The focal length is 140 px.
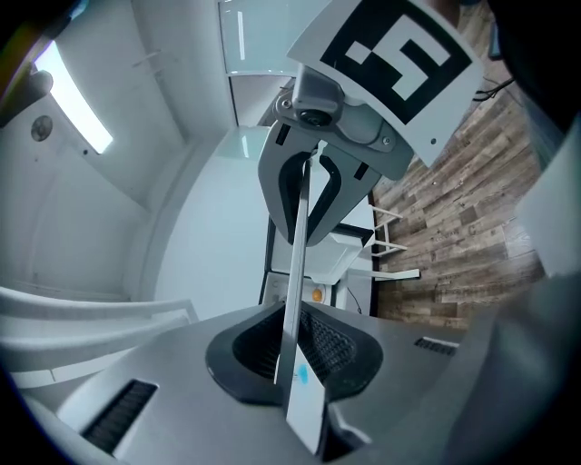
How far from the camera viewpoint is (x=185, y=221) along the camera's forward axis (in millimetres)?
1294

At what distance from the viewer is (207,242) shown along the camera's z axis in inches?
49.58

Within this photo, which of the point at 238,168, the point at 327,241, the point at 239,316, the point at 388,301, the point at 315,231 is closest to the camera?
the point at 239,316

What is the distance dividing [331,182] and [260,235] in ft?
4.255

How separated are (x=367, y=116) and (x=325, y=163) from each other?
0.047 m

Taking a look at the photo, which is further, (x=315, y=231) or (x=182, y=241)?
(x=182, y=241)

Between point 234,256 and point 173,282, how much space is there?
70.2 centimetres

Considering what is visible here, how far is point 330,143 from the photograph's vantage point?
0.278 feet

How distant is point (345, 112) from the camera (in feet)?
0.210

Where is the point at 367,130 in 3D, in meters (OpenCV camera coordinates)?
(0.048, -0.065, 0.067)

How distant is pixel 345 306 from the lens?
2.161ft

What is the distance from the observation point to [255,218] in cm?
141.5

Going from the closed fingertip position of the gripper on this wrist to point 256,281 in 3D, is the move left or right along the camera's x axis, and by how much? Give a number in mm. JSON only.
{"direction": "left", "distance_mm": 327}

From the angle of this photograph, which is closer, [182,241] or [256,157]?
[182,241]

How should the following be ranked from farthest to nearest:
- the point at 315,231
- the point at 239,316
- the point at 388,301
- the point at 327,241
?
the point at 388,301 > the point at 327,241 > the point at 315,231 > the point at 239,316

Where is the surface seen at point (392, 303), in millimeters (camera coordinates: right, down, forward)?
(921, 643, 993)

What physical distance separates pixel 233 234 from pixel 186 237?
53.0cm

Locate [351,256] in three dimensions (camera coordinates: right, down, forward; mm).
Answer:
(256, 99, 545)

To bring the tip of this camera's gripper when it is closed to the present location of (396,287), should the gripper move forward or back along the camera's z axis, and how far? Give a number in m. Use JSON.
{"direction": "forward", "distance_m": 0.896}

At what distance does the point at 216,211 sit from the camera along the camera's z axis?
1.385 meters

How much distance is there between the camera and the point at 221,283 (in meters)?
1.155

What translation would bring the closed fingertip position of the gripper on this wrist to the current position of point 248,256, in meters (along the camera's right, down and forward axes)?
(-0.419, 0.173, 1.165)

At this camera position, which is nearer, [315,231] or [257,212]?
[315,231]

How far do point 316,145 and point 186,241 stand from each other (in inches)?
62.79

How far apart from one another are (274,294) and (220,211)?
1094 mm

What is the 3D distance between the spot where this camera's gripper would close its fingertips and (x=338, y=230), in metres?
0.440

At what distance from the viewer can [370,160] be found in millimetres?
83
